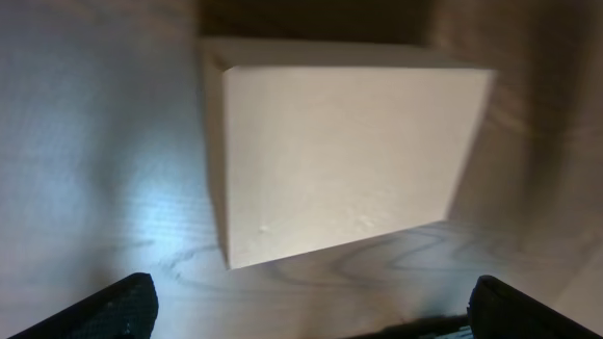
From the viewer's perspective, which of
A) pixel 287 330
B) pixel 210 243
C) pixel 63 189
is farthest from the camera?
pixel 287 330

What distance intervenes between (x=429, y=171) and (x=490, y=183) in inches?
11.28

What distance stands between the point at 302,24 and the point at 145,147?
160 millimetres

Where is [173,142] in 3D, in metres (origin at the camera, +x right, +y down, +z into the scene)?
(-0.105, -0.022, 0.279)

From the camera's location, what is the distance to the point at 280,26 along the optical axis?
0.267 m

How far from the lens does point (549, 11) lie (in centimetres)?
37.1

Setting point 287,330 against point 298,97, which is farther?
point 287,330

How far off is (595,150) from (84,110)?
73.5cm

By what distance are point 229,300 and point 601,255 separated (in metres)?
0.975

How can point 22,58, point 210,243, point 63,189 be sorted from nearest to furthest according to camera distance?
point 22,58
point 63,189
point 210,243

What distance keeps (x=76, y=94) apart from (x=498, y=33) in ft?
1.311

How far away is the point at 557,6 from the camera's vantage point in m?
0.372

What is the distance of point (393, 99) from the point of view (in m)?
0.217

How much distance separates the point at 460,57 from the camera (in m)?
0.353

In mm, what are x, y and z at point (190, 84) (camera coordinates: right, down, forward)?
(-85, -65, 263)

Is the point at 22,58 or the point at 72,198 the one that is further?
the point at 72,198

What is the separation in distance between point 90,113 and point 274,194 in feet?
0.490

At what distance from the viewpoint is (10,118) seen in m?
0.229

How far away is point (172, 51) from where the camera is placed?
9.72 inches

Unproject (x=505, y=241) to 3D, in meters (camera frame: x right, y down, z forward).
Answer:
(0.369, 0.131, 0.595)

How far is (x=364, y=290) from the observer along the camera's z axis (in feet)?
1.611

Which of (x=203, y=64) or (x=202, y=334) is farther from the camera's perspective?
(x=202, y=334)

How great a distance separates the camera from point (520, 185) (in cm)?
52.3
